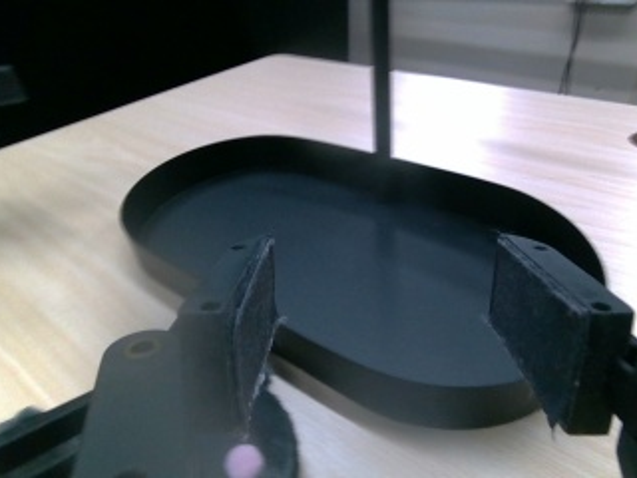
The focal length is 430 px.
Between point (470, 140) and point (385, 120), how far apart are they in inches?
5.88

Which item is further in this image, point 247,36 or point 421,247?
point 247,36

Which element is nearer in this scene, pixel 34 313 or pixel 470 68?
pixel 34 313

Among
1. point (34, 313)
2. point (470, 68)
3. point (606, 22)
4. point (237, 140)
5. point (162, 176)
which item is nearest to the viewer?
point (34, 313)

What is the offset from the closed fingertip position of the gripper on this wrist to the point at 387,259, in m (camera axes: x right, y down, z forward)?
(0.025, 0.004, 0.143)

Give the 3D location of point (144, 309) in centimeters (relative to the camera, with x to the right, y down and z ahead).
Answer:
(-9.6, 3.9, 24.5)

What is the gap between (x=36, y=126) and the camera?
2.402 ft

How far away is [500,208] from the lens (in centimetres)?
25.8

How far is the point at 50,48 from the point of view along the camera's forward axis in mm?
716

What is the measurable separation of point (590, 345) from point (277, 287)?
19.3 cm

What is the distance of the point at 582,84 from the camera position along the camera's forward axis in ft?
3.896

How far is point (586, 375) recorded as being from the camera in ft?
0.219

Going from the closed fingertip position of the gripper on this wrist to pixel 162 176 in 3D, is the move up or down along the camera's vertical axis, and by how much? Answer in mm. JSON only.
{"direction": "up", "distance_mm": 55}

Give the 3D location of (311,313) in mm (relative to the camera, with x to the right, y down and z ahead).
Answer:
(-3, 39, 227)

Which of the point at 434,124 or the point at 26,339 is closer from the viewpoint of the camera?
the point at 26,339

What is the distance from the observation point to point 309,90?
0.530 metres

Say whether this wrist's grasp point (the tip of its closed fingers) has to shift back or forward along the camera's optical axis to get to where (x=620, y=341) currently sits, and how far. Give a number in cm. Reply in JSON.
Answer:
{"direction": "back", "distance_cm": 4.7}

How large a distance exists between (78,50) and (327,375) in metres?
0.783

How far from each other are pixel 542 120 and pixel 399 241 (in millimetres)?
245

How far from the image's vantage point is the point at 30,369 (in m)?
0.220

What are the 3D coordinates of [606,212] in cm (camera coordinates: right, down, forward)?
(19.3, -1.8, 27.7)

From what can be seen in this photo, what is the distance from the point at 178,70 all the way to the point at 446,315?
0.831 m

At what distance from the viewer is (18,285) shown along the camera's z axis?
275 mm

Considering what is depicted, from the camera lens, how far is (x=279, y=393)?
193 millimetres

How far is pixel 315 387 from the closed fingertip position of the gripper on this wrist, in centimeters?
10.1

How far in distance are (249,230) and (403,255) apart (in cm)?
10.6

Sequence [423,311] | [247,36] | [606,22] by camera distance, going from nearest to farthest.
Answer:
[423,311] < [247,36] < [606,22]
